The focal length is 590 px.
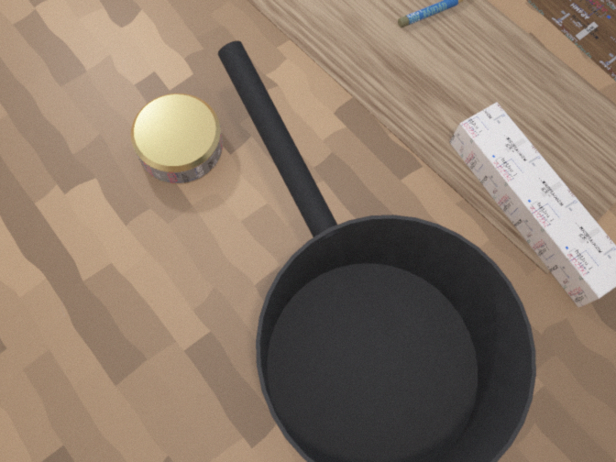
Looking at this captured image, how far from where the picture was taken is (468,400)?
518mm

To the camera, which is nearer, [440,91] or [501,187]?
[501,187]

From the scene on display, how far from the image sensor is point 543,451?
1.674 ft

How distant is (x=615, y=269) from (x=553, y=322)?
0.07 metres

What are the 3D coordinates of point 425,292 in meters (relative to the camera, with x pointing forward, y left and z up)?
(0.548, -0.109, -0.057)

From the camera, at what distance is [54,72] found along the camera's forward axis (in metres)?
0.61

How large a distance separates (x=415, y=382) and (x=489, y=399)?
6.5 cm

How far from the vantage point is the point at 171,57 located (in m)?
0.63

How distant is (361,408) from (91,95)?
0.41m

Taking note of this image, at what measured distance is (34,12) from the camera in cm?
63.7

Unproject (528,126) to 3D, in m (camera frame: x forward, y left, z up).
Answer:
(0.616, -0.229, 0.108)

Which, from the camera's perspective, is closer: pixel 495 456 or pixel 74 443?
pixel 495 456

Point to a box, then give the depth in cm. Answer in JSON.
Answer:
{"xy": [541, 206], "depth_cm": 54.3}

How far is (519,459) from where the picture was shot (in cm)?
50.7

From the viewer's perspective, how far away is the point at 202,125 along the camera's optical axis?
0.56 meters

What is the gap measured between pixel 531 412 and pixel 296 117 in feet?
1.17

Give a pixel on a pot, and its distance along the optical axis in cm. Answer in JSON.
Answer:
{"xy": [384, 328], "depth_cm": 53.5}

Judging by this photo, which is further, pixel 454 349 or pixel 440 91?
pixel 440 91

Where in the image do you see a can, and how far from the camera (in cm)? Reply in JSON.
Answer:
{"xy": [177, 137], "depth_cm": 55.5}

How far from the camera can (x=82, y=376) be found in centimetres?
51.2
